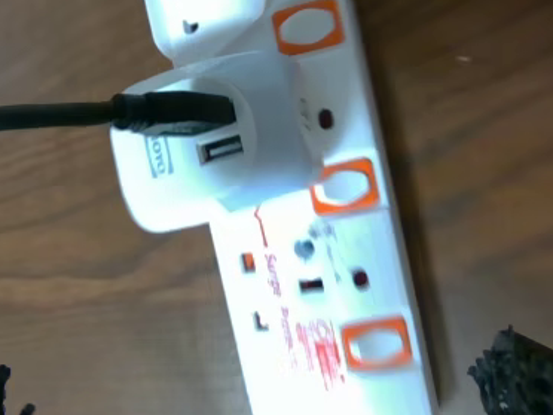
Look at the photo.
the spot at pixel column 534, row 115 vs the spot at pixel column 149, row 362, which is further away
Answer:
The spot at pixel column 149, row 362
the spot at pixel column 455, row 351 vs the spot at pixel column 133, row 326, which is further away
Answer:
The spot at pixel column 133, row 326
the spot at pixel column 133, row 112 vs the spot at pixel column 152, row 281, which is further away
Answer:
The spot at pixel column 152, row 281
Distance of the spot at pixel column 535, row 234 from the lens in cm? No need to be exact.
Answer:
17 centimeters
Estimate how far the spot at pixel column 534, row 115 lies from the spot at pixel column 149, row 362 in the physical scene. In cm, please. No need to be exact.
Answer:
19 centimeters
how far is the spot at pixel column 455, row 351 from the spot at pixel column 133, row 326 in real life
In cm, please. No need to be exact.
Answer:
15 centimeters
